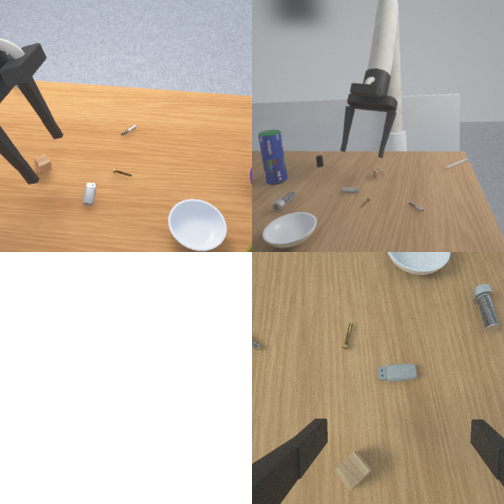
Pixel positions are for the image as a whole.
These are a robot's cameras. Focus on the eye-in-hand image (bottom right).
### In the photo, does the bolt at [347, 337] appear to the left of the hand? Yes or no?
yes

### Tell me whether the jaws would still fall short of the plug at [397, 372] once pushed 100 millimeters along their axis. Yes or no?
no

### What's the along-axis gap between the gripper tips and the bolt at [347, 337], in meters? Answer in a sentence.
The along-axis distance from the fingertips to the bolt at [347, 337] works out to 0.100 meters.

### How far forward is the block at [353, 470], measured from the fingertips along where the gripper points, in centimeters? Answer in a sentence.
The approach depth from the fingertips to the block at [353, 470] is about 2.6 centimeters.

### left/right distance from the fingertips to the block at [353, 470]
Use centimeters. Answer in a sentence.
The side-to-side move that centers the gripper on the block at [353, 470] is 3.7 centimeters to the left.

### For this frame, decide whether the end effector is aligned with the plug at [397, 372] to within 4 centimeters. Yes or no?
yes

